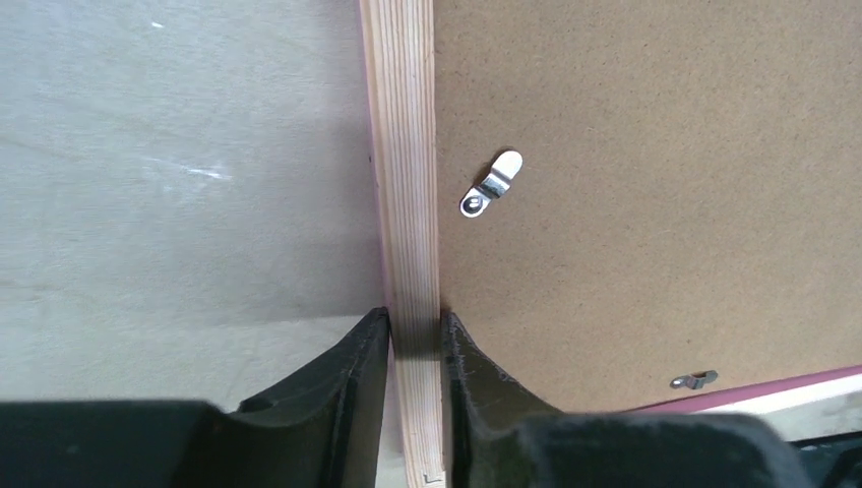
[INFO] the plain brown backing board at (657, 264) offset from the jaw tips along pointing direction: 2.6 cm
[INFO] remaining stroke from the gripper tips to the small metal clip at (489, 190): 2.2 cm
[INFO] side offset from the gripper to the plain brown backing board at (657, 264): 9.3 cm to the right
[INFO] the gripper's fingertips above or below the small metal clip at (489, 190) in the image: below
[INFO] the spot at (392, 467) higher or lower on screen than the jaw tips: lower
